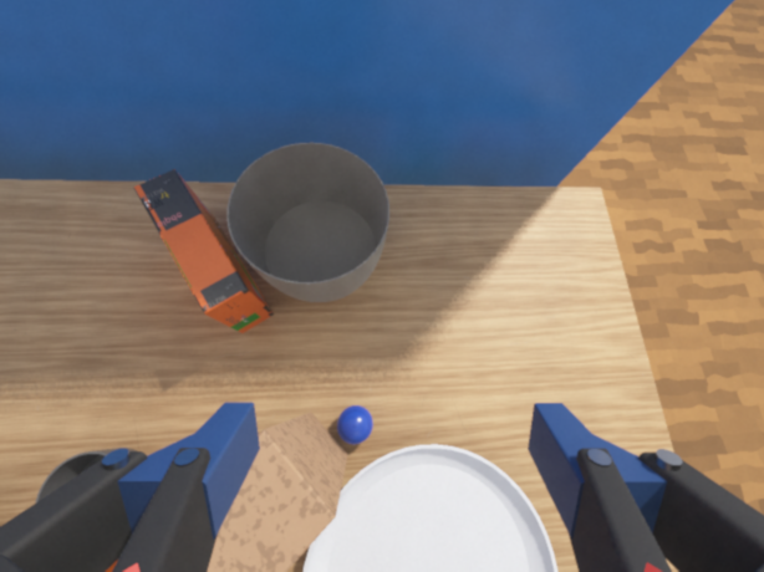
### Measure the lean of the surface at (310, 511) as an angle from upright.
90 deg.

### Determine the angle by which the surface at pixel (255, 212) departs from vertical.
5 deg.

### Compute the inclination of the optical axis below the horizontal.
73 deg.

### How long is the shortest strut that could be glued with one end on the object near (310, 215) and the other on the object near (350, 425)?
81mm.

